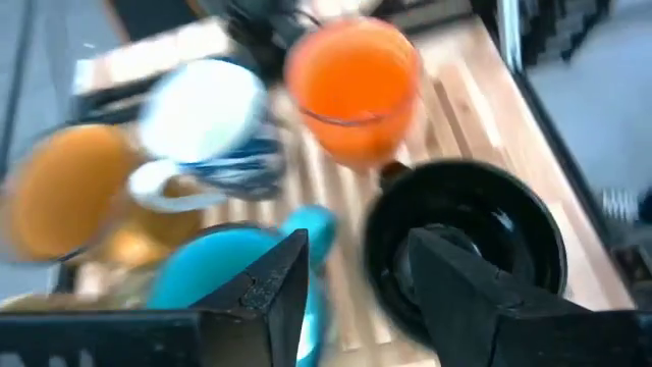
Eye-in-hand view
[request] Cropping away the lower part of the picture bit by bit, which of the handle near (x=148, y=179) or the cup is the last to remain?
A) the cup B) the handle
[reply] A
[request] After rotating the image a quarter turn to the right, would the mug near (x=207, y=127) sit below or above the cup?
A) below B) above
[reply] B
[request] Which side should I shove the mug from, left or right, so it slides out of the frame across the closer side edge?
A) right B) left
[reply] A
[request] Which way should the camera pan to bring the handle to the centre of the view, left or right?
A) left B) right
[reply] A
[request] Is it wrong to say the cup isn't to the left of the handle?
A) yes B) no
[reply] B
